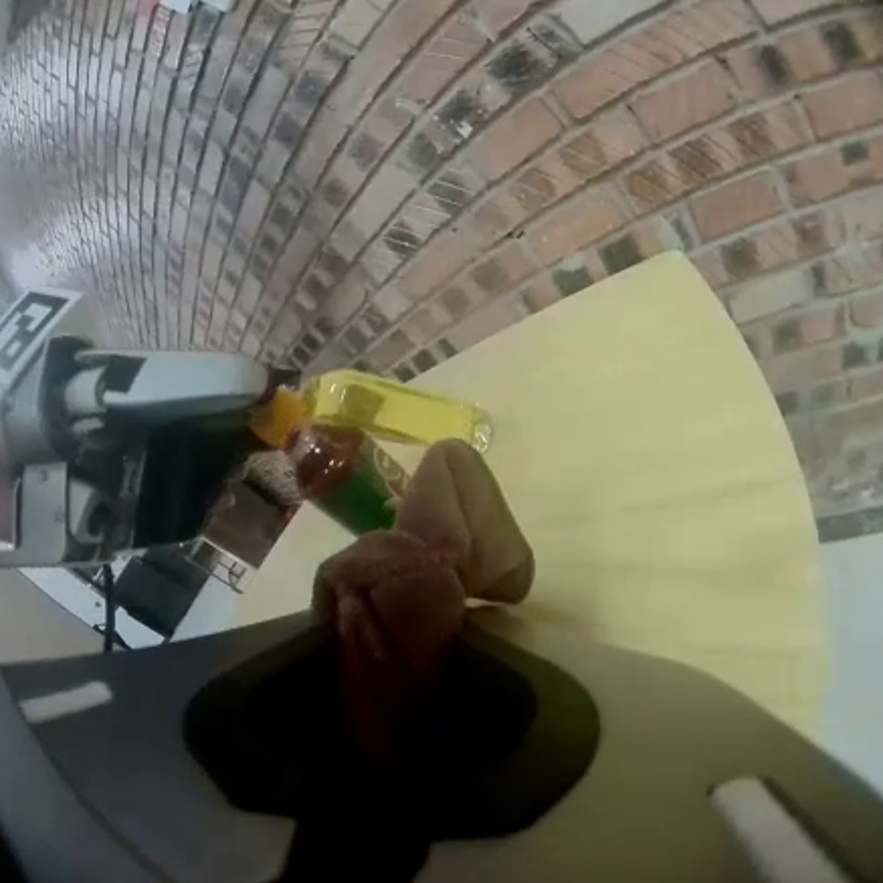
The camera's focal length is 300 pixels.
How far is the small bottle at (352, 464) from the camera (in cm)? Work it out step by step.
Real size ~ 4.7 cm
Endpoints: (321, 507), (371, 440)
Size in the image = sqrt((371 - 321)**2 + (507 - 440)**2) = 84 px
Depth = focal length * real size / size in the image = 300 * 4.7 / 84 = 16.8 cm
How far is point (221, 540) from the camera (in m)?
1.71
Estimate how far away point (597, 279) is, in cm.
31.6
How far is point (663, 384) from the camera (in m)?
0.16
